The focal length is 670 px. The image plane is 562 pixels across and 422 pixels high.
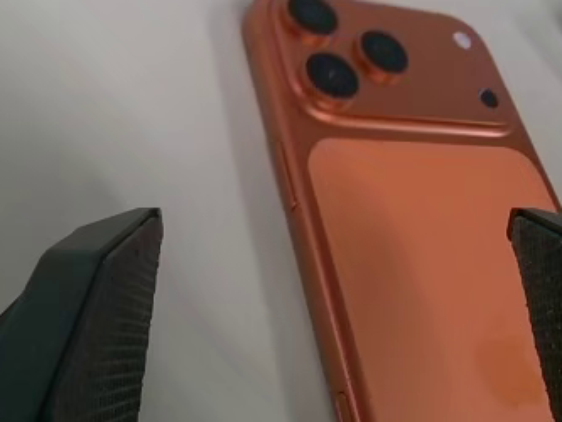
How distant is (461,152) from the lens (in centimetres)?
17.7

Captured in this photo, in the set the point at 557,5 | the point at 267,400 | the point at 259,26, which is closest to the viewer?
the point at 267,400

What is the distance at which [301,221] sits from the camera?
0.145m

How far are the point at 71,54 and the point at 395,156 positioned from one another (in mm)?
80

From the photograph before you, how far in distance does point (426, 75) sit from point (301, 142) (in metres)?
0.048

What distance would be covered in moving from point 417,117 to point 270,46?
0.042 m

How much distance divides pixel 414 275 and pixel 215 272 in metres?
0.045

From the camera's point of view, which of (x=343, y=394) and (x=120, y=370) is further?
(x=343, y=394)

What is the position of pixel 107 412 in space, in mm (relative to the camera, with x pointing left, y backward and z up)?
(19, -74, -22)

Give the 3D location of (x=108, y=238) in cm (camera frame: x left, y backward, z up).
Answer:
(2.1, -8.4, -0.3)

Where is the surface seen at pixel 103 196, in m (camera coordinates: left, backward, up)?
(0.036, -0.134, 0.003)

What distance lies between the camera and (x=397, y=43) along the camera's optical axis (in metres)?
0.176

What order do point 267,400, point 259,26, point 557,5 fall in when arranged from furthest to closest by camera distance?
point 557,5
point 259,26
point 267,400

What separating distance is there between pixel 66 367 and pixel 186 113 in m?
0.098

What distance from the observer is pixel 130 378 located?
3.35 inches

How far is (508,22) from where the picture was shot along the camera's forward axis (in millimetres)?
232

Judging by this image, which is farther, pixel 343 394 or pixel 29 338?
pixel 343 394

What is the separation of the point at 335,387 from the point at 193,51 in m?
0.087

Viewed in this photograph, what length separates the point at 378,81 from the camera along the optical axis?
168mm

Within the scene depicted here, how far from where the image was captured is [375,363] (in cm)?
13.3

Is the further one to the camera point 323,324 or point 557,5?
point 557,5

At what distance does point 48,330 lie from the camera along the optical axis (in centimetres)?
6.7

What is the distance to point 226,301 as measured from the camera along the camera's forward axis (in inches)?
5.31
